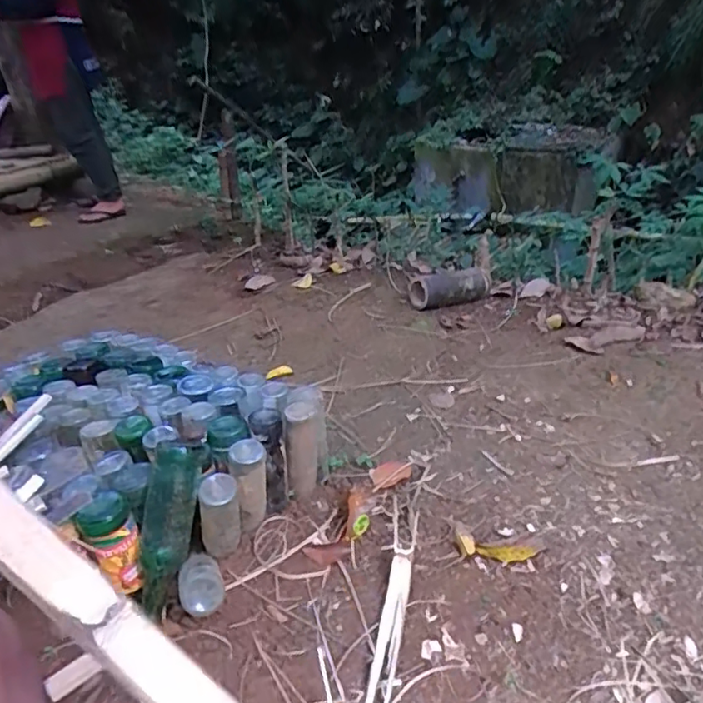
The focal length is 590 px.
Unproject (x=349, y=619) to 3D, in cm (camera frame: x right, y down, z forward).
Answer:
(-0.3, 40.2, 88.9)

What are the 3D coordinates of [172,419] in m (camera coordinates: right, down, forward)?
(-0.323, 0.122, 1.065)

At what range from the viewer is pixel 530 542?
1.00 m

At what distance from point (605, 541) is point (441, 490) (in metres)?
0.30

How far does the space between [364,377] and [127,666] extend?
124.8 cm

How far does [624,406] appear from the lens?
1366 millimetres

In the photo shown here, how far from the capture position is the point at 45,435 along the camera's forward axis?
1043 millimetres

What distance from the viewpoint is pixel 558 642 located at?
33.43 inches

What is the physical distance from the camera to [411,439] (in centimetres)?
128.1

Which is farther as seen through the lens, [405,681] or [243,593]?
[243,593]

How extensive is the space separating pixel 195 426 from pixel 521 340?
1.02 m

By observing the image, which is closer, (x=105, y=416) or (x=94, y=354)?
(x=105, y=416)

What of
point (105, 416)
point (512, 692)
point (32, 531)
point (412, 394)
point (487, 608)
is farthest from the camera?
point (412, 394)

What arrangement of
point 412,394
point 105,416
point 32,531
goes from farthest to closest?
point 412,394 > point 105,416 > point 32,531

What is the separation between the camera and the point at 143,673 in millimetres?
265

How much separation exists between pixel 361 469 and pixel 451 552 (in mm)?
258

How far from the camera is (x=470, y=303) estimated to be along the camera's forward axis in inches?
77.28

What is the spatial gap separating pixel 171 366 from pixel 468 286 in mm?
1050

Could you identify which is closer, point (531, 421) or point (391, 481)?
point (391, 481)

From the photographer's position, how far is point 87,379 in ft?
3.84

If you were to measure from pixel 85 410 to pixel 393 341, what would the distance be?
858mm

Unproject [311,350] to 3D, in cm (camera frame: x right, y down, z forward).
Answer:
(-10.8, -0.3, 162.3)

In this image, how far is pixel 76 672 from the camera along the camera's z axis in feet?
2.67
